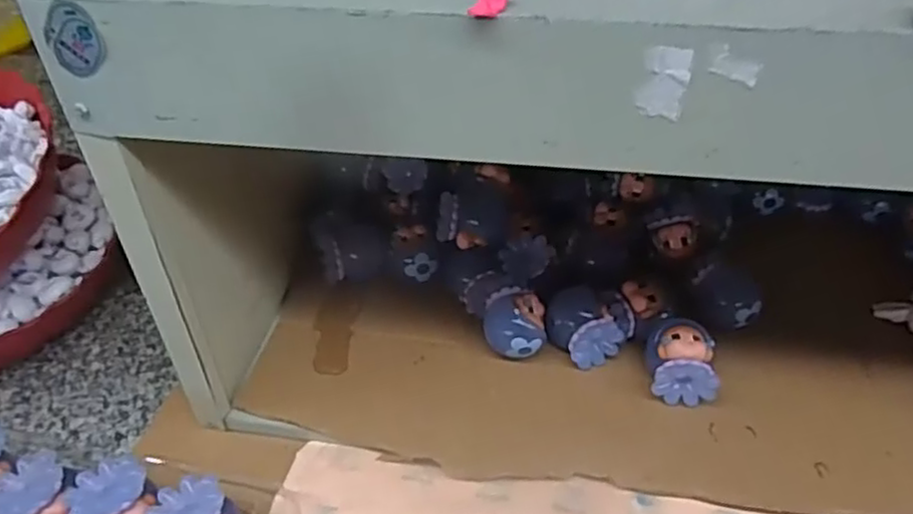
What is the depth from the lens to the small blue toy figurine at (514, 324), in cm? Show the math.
Edges: (512, 288), (512, 359)
Physical size across the view ≈ 4.7 cm
Apparent size = 359 − 288 = 71 px
Focal length ≈ 700 px
Distance = focal length × physical size ÷ apparent size = 700 × 4.7 ÷ 71 = 46.3 cm
